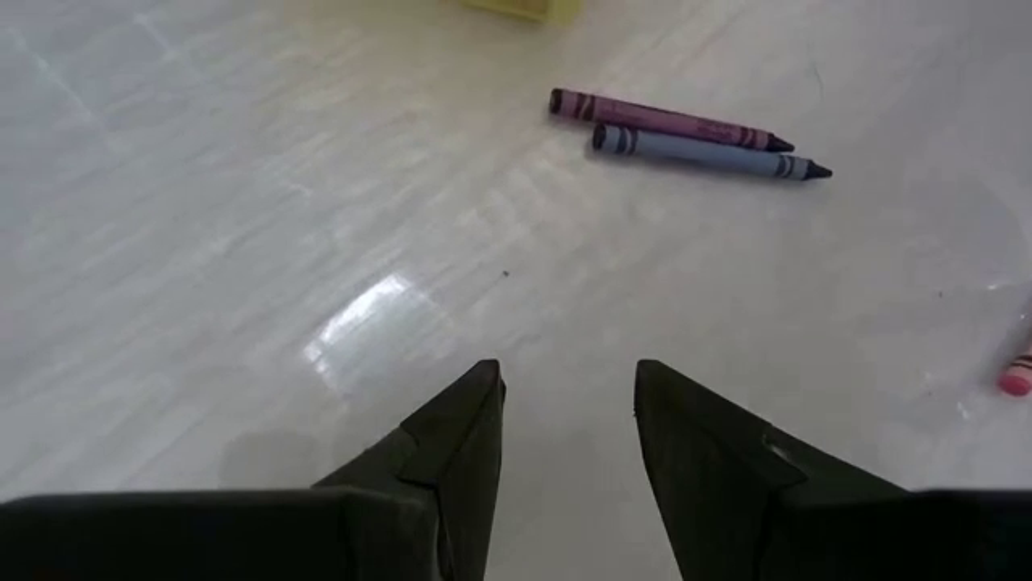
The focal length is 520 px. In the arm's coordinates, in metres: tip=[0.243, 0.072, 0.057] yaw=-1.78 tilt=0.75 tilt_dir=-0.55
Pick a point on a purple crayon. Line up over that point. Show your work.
Purple crayon: at (669, 117)
Going straight down, the gripper lands at: (508, 414)
Offset right in the image ≈ 0.050 m
Offset up in the image ≈ 0.100 m
Image right, in the arm's axes = (cos(yaw), sin(yaw)) = (cos(-1.78), sin(-1.78)) = (-0.208, -0.978)
Image up, in the arm's axes = (-sin(yaw), cos(yaw)) = (0.978, -0.208)
Move = offset right × image right + offset up × image up = 0.050 × (-0.208, -0.978) + 0.100 × (0.978, -0.208) = (0.087, -0.070) m
Goal = tip + move = (0.243, 0.072) + (0.087, -0.070) = (0.330, 0.002) m
Distance to move = √(0.087² + (-0.070)²) = 0.112 m
Lined up to begin with (within 0.02 m)? 0.112 ≥ 0.02, so no
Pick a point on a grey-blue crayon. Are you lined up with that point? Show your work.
Grey-blue crayon: at (710, 154)
Going straight down, the gripper lands at: (508, 414)
Offset right in the image ≈ 0.066 m
Offset up in the image ≈ 0.089 m
Image right, in the arm's axes = (cos(yaw), sin(yaw)) = (cos(-1.78), sin(-1.78)) = (-0.208, -0.978)
Image up, in the arm's axes = (-sin(yaw), cos(yaw)) = (0.978, -0.208)
Move = offset right × image right + offset up × image up = 0.066 × (-0.208, -0.978) + 0.089 × (0.978, -0.208) = (0.073, -0.083) m
Goal = tip + move = (0.243, 0.072) + (0.073, -0.083) = (0.316, -0.011) m
Distance to move = √(0.073² + (-0.083)²) = 0.111 m
Lined up (within 0.02 m)? 0.111 ≥ 0.02, so no
